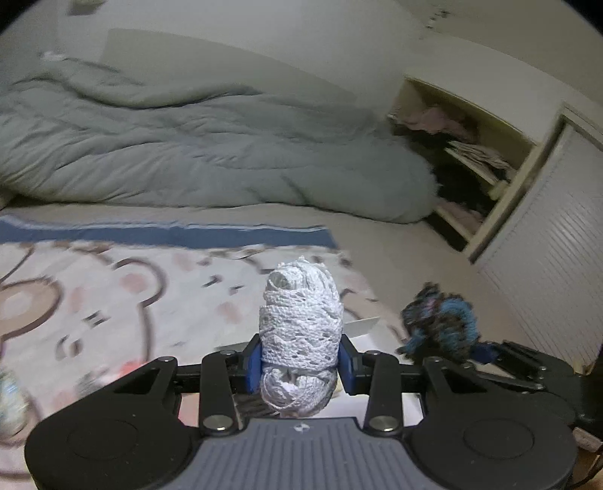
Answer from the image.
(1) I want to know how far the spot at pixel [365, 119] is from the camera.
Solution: Its depth is about 1097 mm.
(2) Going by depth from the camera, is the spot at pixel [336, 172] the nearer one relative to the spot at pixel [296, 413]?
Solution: no
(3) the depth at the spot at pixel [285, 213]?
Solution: Depth: 785 mm.
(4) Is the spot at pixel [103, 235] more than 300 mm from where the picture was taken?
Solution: yes
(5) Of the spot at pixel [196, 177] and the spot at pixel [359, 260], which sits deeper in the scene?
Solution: Farther: the spot at pixel [359, 260]
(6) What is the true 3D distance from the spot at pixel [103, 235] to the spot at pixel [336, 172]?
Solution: I'd say 734 mm.
